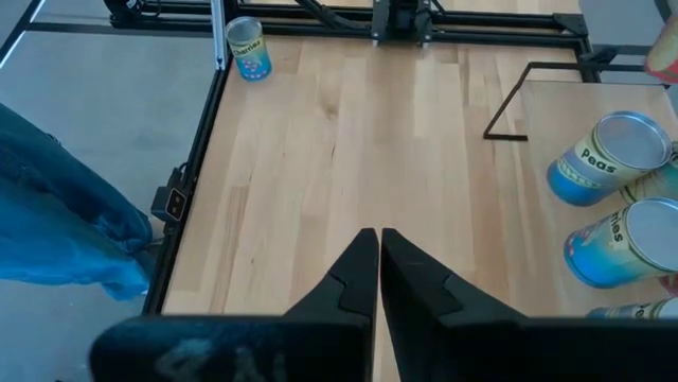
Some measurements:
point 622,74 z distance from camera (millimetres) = 686
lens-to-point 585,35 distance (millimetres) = 703
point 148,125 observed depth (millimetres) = 1685
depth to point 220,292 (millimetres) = 524
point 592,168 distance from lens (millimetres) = 358
